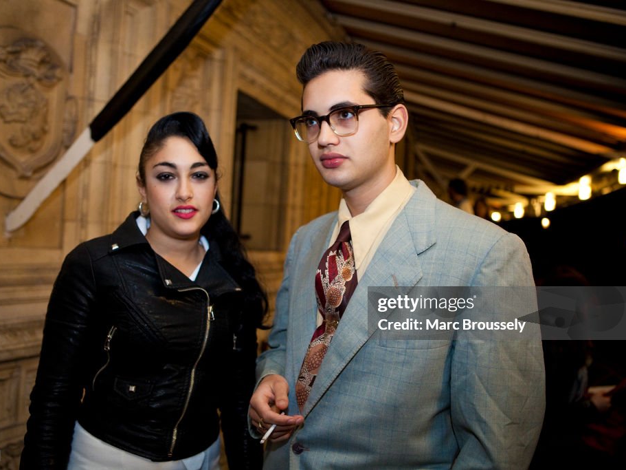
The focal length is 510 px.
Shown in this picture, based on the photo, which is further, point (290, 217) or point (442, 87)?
point (442, 87)

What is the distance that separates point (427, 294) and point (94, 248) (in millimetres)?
1187

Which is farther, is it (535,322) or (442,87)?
(442,87)

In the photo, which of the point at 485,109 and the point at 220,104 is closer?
the point at 220,104

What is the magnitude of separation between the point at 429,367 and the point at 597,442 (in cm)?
138

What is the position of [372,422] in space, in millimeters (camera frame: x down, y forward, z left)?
(520, 1433, -165)

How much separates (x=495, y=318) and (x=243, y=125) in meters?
5.72

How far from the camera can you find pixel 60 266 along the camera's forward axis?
3126 millimetres

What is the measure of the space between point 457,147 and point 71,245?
36.9 feet

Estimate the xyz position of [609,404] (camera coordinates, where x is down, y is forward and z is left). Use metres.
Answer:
(0.76, 2.34, -1.32)

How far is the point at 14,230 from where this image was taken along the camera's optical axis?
2.83m

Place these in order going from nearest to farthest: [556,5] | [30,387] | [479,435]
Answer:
[479,435], [30,387], [556,5]

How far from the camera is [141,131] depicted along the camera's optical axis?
12.1 feet

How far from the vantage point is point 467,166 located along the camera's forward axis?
14137 mm

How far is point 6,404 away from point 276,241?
14.1 ft

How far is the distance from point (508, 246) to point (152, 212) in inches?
50.1

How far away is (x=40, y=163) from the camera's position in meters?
2.92

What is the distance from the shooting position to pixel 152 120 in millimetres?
3775

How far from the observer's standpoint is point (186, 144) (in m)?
1.94

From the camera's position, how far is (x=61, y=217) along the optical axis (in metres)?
3.17

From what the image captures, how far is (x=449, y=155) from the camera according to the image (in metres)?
13.7

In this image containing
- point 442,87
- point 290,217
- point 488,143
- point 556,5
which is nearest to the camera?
point 556,5

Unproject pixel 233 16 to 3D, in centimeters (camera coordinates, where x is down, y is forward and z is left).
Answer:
(-203, 475, 74)
